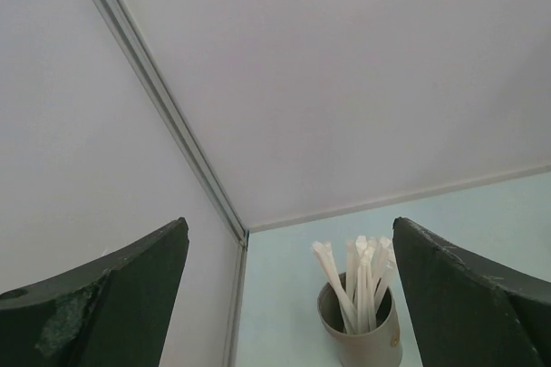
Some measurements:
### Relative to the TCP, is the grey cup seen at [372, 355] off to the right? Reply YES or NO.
YES

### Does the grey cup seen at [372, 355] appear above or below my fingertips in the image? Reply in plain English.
The grey cup seen at [372, 355] appears below the fingertips in the image.

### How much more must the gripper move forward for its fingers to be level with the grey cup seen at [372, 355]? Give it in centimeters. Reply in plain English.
The forward offset of the grey cup seen at [372, 355] from the gripper's fingertips along the gripper's pointing direction is 4.5 cm.

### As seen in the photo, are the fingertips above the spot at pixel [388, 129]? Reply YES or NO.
NO.

